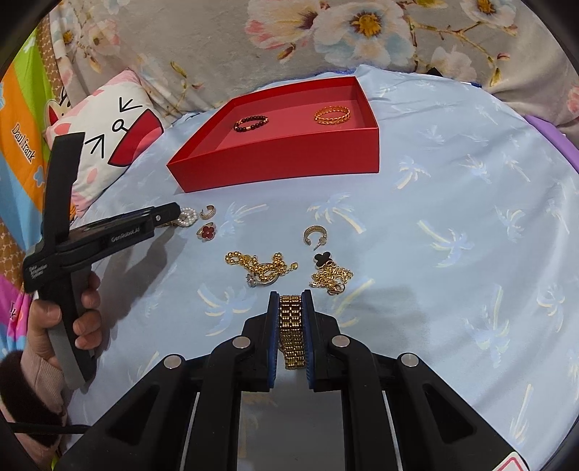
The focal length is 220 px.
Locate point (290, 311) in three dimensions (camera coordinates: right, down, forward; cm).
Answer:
(0.0, 3.6, 11.5)

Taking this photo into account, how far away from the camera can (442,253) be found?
13.3 cm

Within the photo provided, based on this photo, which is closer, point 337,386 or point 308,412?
point 337,386

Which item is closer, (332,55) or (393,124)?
(393,124)

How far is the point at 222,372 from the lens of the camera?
0.061 meters

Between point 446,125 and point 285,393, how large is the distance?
366mm

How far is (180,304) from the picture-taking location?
0.161 m

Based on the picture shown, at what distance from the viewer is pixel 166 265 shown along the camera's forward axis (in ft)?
0.631

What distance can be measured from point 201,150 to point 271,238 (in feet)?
0.693

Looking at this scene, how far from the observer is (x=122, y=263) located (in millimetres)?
215

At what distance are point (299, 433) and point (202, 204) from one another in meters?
0.235

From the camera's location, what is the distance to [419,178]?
0.607ft

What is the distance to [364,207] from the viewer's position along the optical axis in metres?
0.178

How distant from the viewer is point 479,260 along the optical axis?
0.119 meters

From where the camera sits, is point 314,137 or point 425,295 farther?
point 314,137

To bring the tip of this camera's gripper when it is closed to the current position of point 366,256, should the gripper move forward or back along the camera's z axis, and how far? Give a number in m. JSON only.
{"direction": "forward", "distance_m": 0.021}

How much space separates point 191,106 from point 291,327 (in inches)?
26.63

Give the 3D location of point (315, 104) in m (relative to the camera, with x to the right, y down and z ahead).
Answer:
(0.045, -0.253, 0.350)

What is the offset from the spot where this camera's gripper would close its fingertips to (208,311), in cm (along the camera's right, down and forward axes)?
(-6.1, 1.3, 2.2)

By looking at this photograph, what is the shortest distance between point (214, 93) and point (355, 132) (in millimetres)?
517

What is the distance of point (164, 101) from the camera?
0.508 meters

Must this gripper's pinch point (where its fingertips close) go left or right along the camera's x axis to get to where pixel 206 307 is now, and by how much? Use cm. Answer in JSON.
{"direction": "left", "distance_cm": 6.4}

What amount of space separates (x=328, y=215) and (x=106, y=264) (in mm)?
288

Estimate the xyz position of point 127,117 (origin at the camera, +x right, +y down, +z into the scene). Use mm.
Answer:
(-434, -336, 404)

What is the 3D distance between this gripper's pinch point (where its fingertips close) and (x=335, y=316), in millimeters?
27

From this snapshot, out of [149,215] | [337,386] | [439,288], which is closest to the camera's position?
[337,386]

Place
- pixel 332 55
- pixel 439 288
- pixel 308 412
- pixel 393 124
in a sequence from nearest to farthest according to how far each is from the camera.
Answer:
pixel 308 412
pixel 439 288
pixel 393 124
pixel 332 55
